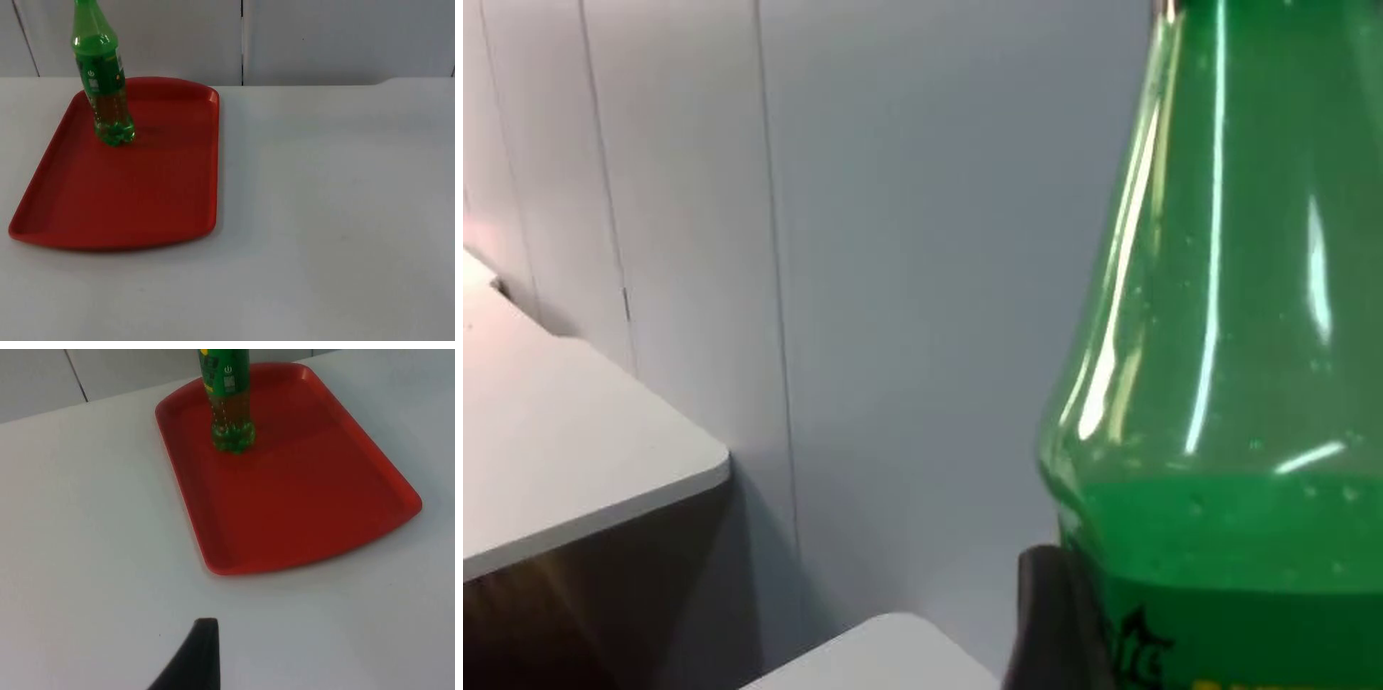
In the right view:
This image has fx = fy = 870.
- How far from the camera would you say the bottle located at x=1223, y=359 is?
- approximately 9.2 centimetres
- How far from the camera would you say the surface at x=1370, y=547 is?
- approximately 8.4 centimetres
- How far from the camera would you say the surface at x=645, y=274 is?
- approximately 100.8 centimetres
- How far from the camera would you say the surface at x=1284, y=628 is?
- approximately 8.5 centimetres
